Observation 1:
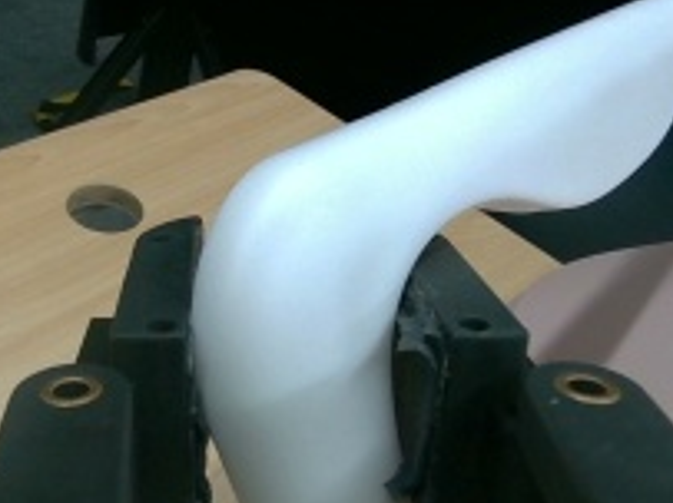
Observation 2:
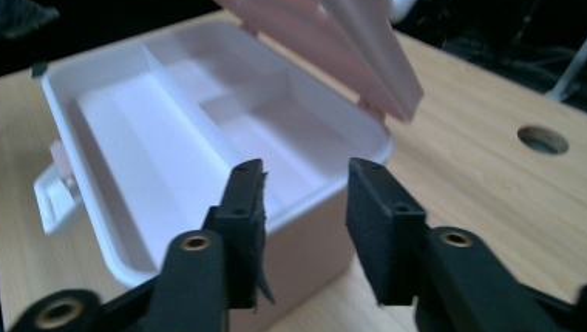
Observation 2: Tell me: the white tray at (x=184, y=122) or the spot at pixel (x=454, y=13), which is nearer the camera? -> Pretty sure it's the white tray at (x=184, y=122).
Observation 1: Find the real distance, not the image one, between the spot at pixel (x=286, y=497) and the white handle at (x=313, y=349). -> Somewhere around 2.0 centimetres.
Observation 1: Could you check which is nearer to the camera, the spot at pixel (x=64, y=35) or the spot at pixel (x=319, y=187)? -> Closer: the spot at pixel (x=319, y=187)
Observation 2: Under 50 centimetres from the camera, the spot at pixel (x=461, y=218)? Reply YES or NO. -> YES.
